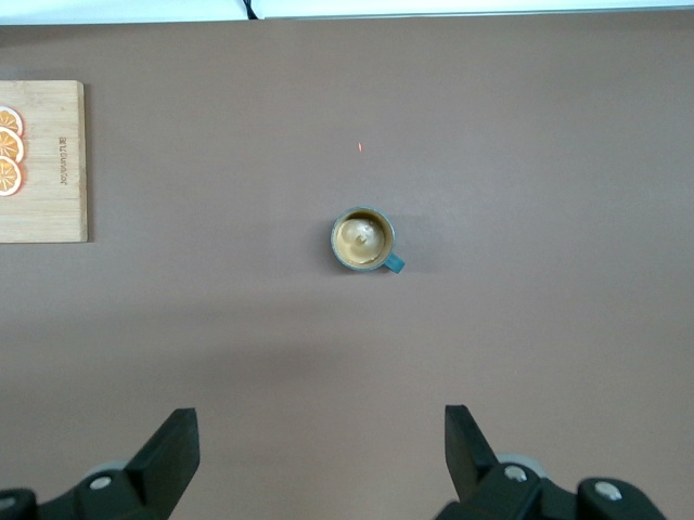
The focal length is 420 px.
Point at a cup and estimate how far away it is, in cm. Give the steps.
Location: (362, 237)
Endpoints: (331, 239), (395, 239)
Size in the image = 395 - 331 = 64 px
Real size ≈ 9.2 cm
Distance from the camera = focal length * real size / size in the image = 420 * 9.2 / 64 = 60.4 cm
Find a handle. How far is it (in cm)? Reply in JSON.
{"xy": [394, 262], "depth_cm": 61.2}
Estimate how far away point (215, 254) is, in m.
0.630
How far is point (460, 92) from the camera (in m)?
0.617
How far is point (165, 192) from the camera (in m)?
0.628
